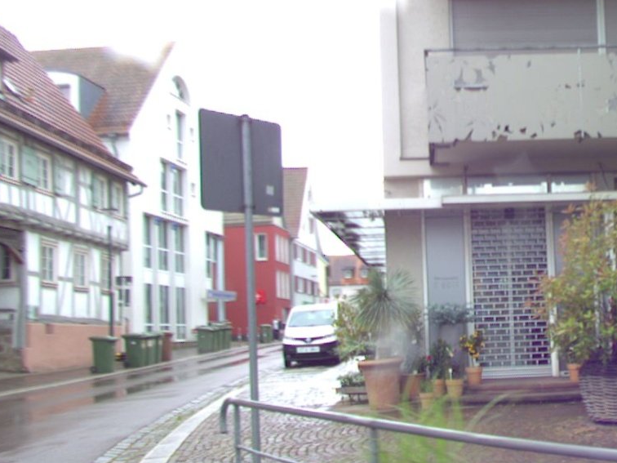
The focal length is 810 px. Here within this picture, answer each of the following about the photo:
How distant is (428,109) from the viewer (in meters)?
10.2

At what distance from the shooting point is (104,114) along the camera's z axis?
40097 mm

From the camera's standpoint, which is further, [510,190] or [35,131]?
[35,131]

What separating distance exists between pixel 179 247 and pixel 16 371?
66.5 feet

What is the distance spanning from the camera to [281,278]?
210 feet

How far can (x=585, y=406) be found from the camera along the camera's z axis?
9.56m

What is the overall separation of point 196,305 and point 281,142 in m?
38.5

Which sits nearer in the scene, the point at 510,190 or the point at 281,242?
the point at 510,190

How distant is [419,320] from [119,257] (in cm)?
2372

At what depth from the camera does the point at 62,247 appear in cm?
2885

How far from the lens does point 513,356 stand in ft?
37.0

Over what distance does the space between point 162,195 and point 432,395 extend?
111 ft

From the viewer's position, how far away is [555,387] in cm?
960

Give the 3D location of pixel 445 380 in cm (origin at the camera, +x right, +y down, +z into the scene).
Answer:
(182, 193, 1067)

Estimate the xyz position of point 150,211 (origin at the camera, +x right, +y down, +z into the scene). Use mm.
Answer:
(-7171, -853, 40920)

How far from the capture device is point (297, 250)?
230 ft

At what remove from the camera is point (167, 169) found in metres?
42.9

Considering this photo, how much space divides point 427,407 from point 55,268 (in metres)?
20.5

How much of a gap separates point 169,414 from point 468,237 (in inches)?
193

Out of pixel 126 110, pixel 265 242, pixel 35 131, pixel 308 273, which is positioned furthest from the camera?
pixel 308 273

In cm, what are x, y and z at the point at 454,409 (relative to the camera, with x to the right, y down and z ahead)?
(182, 215, 994)

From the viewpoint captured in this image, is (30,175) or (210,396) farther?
(30,175)

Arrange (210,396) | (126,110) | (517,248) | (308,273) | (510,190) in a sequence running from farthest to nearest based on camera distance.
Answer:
1. (308,273)
2. (126,110)
3. (210,396)
4. (517,248)
5. (510,190)
